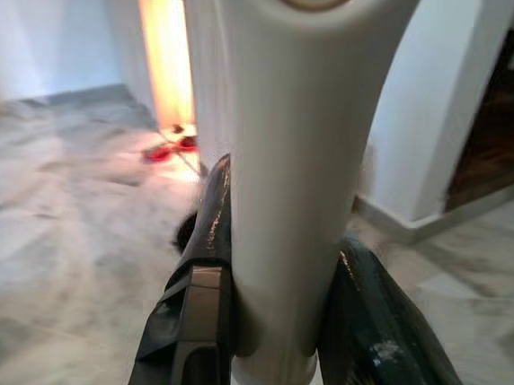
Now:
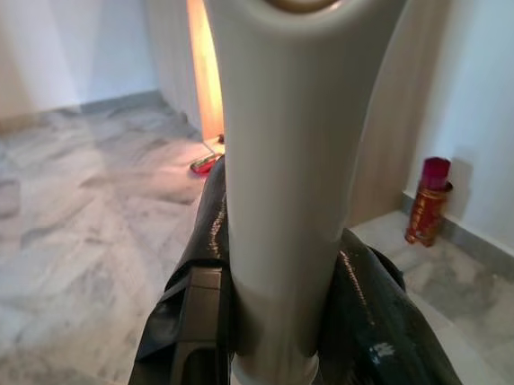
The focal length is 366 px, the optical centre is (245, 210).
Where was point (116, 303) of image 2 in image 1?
[56, 267]
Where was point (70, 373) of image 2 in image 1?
[7, 323]
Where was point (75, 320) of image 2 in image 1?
[16, 280]
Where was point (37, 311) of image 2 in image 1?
out of view
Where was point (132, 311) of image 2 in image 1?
[70, 273]
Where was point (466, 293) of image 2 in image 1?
hidden
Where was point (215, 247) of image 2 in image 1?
on the gripper
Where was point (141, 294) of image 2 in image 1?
[80, 259]
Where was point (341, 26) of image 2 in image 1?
on the gripper
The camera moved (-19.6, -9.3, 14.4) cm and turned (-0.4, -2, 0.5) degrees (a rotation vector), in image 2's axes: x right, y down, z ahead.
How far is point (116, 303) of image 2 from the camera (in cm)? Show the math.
Same point in image 1: (56, 267)
Lens distortion: small
Corrected for the turn = (56, 267) rotated by (0.4, 2, -0.5) degrees = (73, 265)
Shift in x = 73 - 116 = -43 px
Pixels from centre = 73 - 245 = -172 px
Depth = (focal length * move right - pixels from centre * move ahead) / shift = (366 * (-19.6) - (-172) * 14.4) / (-43) = (-7173.6 - (-2476.8)) / (-43) = -4696.8 / (-43) = 109.2 cm
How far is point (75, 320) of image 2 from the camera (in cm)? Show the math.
Same point in image 1: (16, 280)
Lens distortion: small
Corrected for the turn = (16, 280) rotated by (0.4, 2, -0.5) degrees = (34, 278)
Shift in y = 278 - 320 = -42 px
Pixels from centre = 278 - 210 = 68 px
Depth = (focal length * move down - pixels from centre * move ahead) / shift = (366 * (-9.3) - 68 * 14.4) / (-42) = (-3403.8 - 979.2) / (-42) = -4383 / (-42) = 104.4 cm
